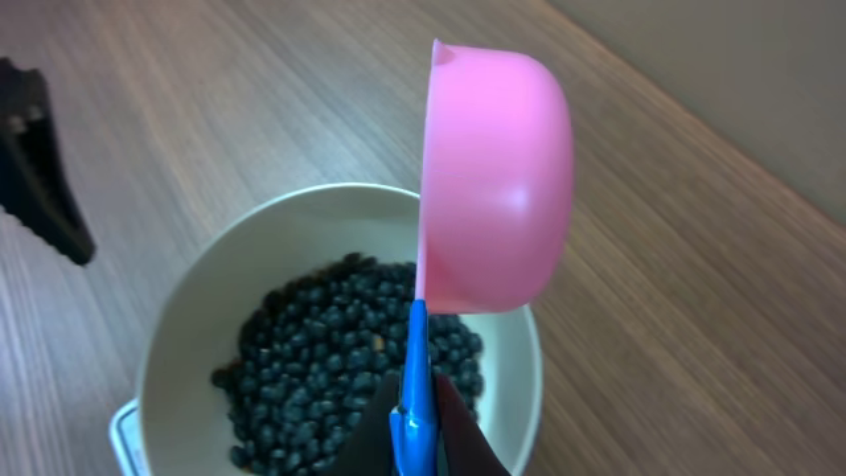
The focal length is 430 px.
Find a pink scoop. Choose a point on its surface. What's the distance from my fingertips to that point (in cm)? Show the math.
Where the fingertips would meet: at (417, 394), depth: about 9.5 cm
Pink scoop: at (497, 152), depth: about 10.2 cm
Forward = object depth - fingertip depth = 10.2 - 9.5 = 0.7 cm
Right of the fingertips: about 1.9 cm
Down from the fingertips: about -5.5 cm
Distance = sqrt(forward^2 + right^2 + down^2) = sqrt(0.7^2 + 1.9^2 + (-5.5)^2) = 5.9 cm
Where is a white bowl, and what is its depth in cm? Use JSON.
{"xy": [331, 220], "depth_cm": 23.0}
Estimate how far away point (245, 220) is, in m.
0.21
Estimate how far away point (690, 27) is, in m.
0.32
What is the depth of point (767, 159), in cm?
32.3
